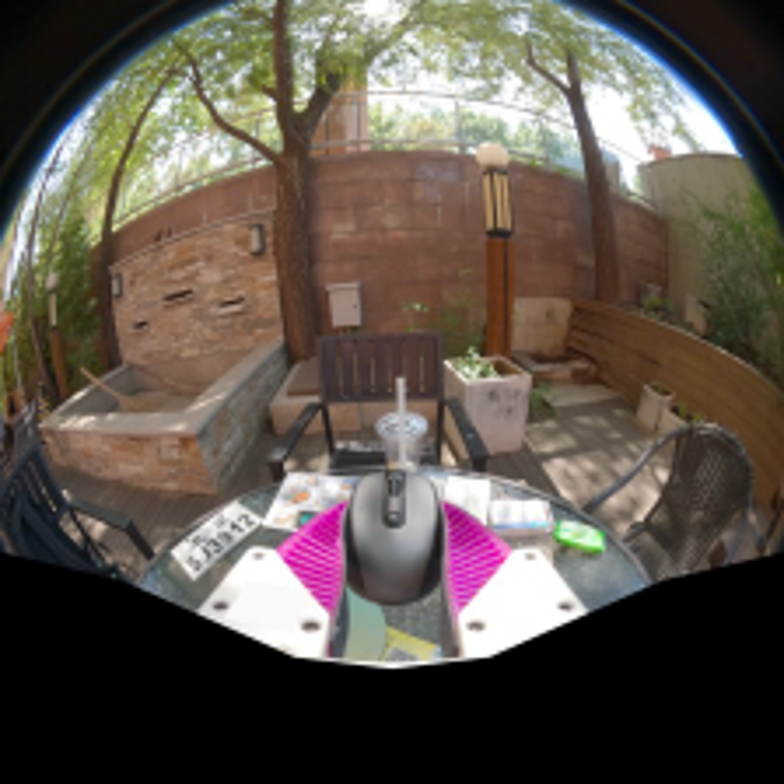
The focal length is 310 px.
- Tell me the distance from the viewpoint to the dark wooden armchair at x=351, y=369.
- 117.8 cm.
